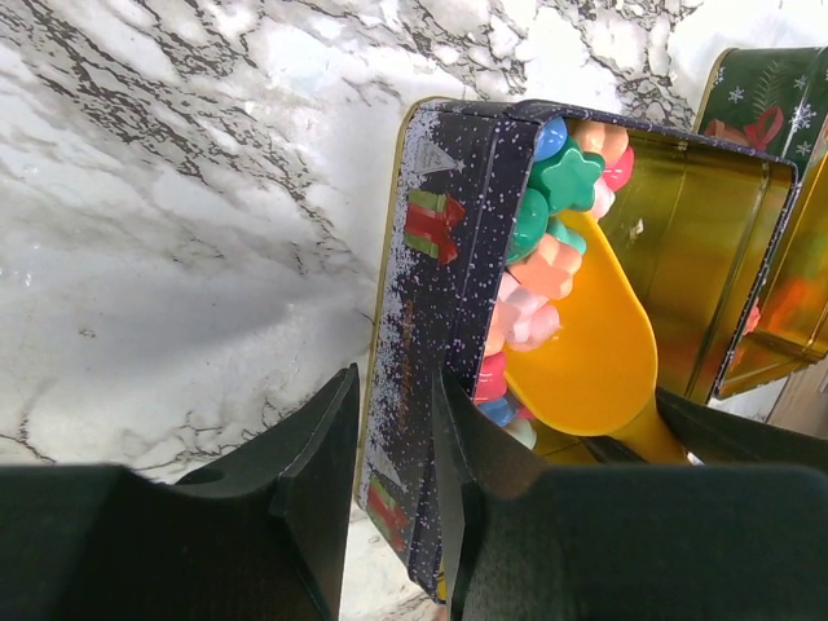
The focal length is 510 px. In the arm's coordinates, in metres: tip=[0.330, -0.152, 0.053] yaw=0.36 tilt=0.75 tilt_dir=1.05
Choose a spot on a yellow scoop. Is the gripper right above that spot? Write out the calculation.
Yellow scoop: at (588, 382)
Spot straight below the gripper: (335, 333)
Offset right in the image ~ 0.092 m
Offset up in the image ~ -0.033 m
Image right, in the arm's axes = (cos(yaw), sin(yaw)) = (cos(0.36), sin(0.36)) = (0.936, 0.352)
Image up, in the arm's axes = (-sin(yaw), cos(yaw)) = (-0.352, 0.936)
Move = offset right * image right + offset up * image up = 0.092 * (0.936, 0.352) + (-0.033) * (-0.352, 0.936) = (0.098, 0.001) m
Goal = tip + move = (0.330, -0.152) + (0.098, 0.001) = (0.428, -0.151) m
Length of the move = sqrt(0.098**2 + 0.001**2) = 0.098 m
Lined up (within 0.02 m)? 0.098 >= 0.02, so no
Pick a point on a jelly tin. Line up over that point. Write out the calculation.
Jelly tin: at (766, 97)
Spot straight below the gripper: (335, 333)
Offset right in the image ~ 0.205 m
Offset up in the image ~ 0.074 m
Image right, in the arm's axes = (cos(yaw), sin(yaw)) = (cos(0.36), sin(0.36)) = (0.936, 0.352)
Image up, in the arm's axes = (-sin(yaw), cos(yaw)) = (-0.352, 0.936)
Move = offset right * image right + offset up * image up = 0.205 * (0.936, 0.352) + 0.074 * (-0.352, 0.936) = (0.166, 0.141) m
Goal = tip + move = (0.330, -0.152) + (0.166, 0.141) = (0.496, -0.011) m
Length of the move = sqrt(0.166**2 + 0.141**2) = 0.218 m
Lined up to begin with (within 0.02 m)? 0.218 >= 0.02, so no
